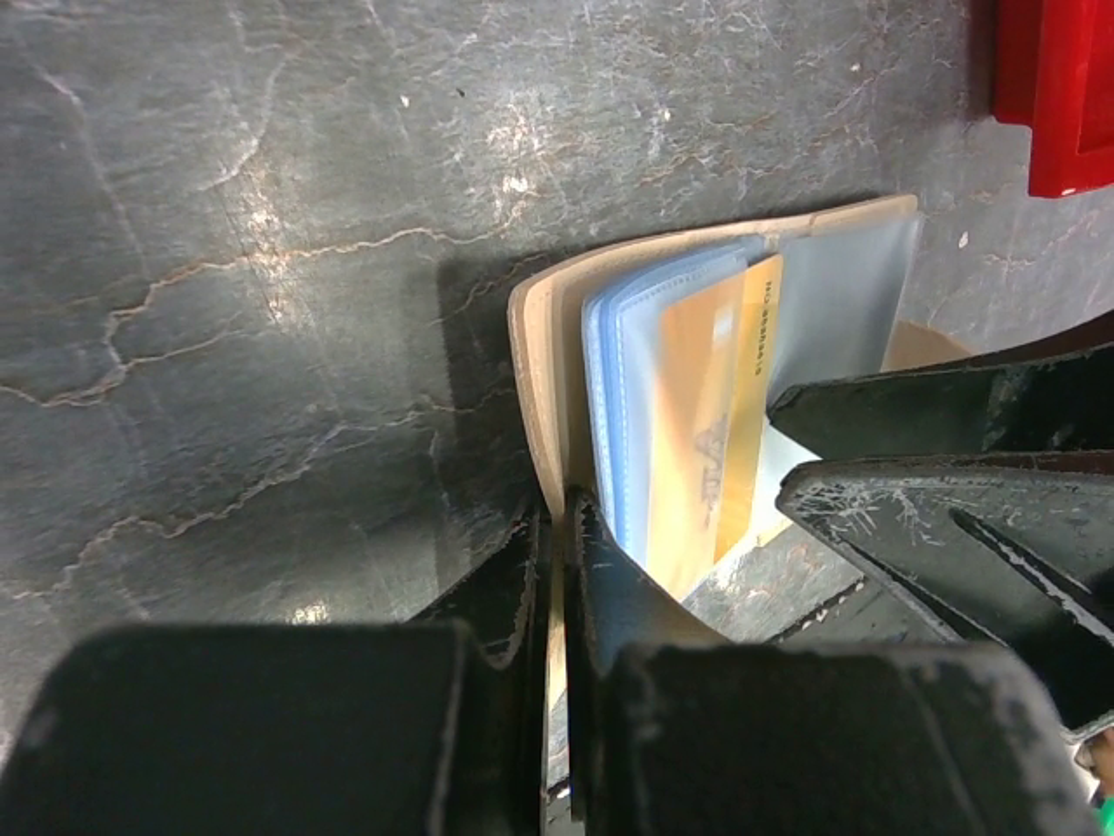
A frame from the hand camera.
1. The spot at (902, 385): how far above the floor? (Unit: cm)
3.1 cm
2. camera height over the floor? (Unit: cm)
10.3 cm
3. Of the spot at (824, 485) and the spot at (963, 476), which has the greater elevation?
the spot at (963, 476)
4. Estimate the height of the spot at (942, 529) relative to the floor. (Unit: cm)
6.2 cm
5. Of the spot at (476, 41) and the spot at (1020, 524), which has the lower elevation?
the spot at (476, 41)
